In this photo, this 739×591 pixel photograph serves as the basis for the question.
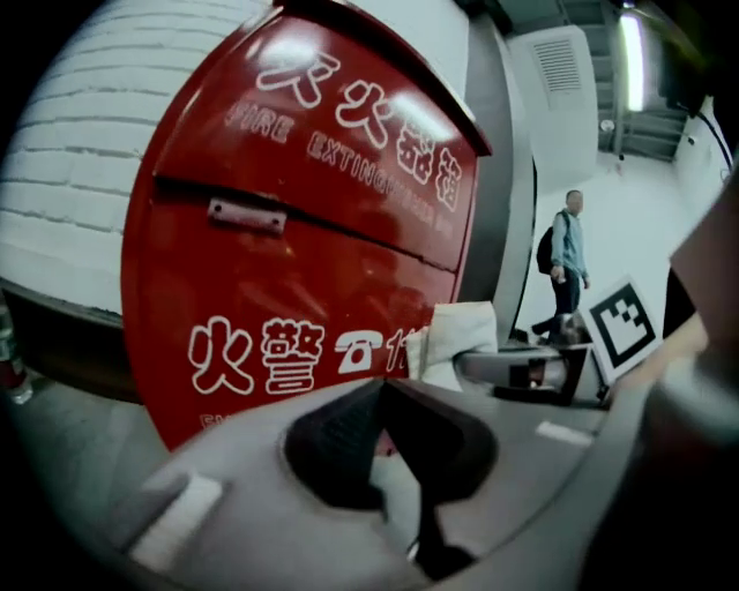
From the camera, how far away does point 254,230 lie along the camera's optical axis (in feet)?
0.282

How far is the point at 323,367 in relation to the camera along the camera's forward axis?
0.132 metres

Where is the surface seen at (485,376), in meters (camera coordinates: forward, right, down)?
(0.137, 0.103, 0.079)

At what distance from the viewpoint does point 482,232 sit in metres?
0.407

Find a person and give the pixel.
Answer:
[566,260]

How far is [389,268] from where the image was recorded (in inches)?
6.02

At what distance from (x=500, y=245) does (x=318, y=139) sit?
0.445 metres

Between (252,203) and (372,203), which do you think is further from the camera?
(372,203)

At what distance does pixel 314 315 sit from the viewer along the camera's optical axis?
0.393ft

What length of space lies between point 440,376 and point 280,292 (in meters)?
0.177

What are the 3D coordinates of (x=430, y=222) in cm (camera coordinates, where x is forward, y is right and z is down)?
(17.0, 5.8, -7.4)

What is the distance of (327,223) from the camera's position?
11.1cm

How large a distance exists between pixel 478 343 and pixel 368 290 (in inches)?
4.88

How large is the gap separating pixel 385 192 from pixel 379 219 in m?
0.024

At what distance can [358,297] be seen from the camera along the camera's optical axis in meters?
0.139

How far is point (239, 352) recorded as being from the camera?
92mm

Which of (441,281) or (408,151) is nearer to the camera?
(408,151)

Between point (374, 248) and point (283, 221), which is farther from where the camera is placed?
point (374, 248)
